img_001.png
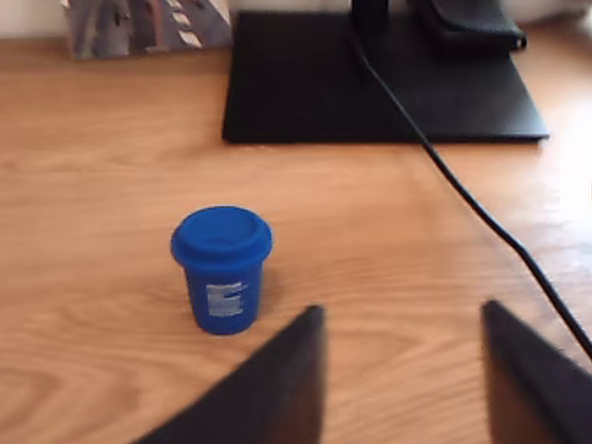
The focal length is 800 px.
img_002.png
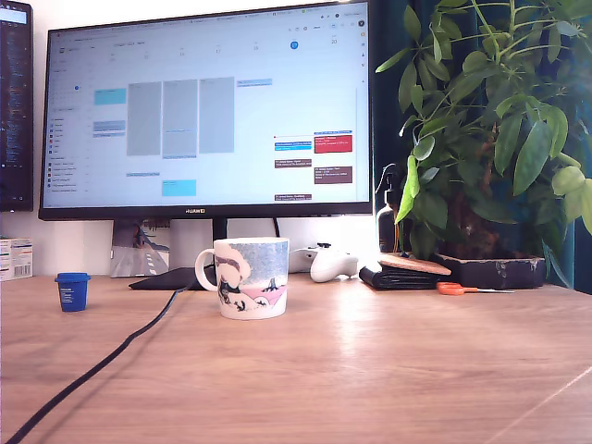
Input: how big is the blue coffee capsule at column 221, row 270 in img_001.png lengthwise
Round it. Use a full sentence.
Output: The span of the blue coffee capsule at column 221, row 270 in img_001.png along its longest direction is 2 in.
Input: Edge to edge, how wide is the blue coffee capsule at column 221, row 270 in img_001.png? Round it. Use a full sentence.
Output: For the blue coffee capsule at column 221, row 270 in img_001.png, the width is 1 in.
